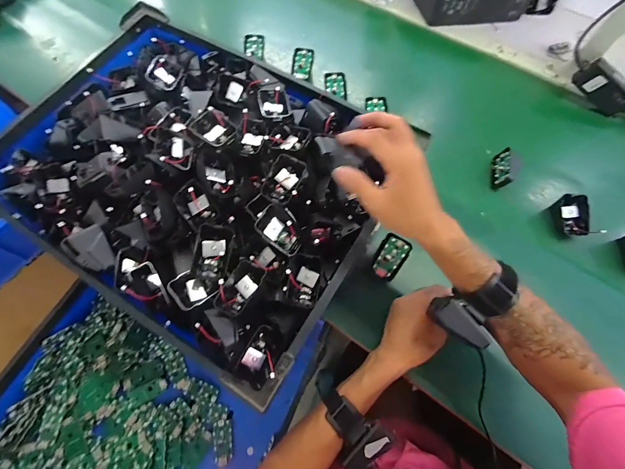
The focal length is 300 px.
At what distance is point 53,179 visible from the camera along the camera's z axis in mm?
469

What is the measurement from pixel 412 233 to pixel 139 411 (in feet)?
1.834

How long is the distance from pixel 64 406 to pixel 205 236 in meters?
0.433

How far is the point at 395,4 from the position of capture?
792 millimetres

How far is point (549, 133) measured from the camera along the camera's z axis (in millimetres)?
661

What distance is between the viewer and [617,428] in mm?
255

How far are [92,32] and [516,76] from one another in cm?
99.3

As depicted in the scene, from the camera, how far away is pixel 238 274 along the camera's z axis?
394mm

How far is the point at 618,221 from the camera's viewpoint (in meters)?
0.763

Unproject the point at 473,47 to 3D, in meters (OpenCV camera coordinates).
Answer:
(0.363, -0.423, 0.683)

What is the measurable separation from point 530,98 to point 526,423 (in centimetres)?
63.4

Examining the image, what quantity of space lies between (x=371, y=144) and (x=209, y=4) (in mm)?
1892

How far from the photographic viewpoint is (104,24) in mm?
757

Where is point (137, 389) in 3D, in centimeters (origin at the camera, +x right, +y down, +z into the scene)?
(-31.4, 27.9, 54.3)

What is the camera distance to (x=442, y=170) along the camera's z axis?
828 mm

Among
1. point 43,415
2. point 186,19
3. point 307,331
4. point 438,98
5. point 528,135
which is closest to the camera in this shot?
point 307,331

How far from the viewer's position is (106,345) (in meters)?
0.560

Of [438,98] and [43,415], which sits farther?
[438,98]

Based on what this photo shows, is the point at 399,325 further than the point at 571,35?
No

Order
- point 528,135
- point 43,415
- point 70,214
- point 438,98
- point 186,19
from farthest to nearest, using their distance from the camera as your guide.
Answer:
1. point 186,19
2. point 438,98
3. point 528,135
4. point 43,415
5. point 70,214

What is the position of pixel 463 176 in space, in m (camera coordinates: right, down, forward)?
(0.398, -0.152, 0.798)

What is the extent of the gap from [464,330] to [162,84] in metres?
0.598

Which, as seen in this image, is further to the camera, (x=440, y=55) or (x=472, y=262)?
(x=440, y=55)
